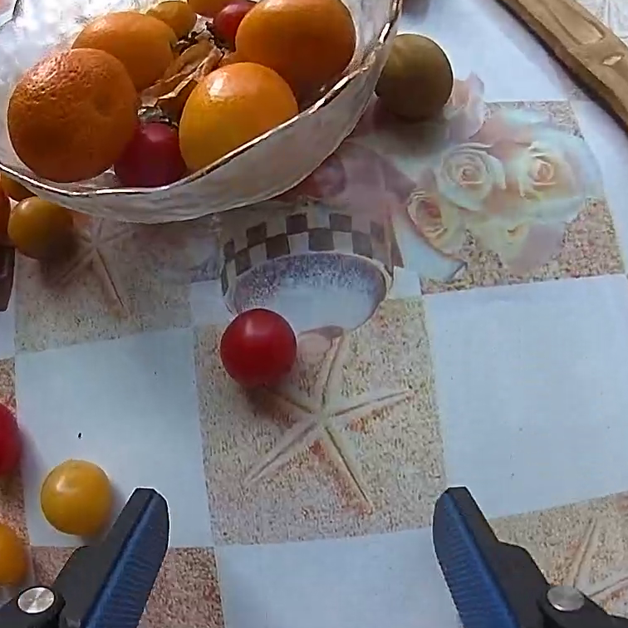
Which way in the image should the red cherry tomato at x=258, y=346 be dragged so it ends up nearer the tangerine at x=73, y=106, right or left?

Left.

Would the red cherry tomato at x=258, y=346 have a smaller row number than the tangerine at x=73, y=106 in an image array where row 0 is the top?

No.

Would a robot be mistaken if it reported that the tangerine at x=73, y=106 appears right of the red cherry tomato at x=258, y=346 in the camera image?

Yes.

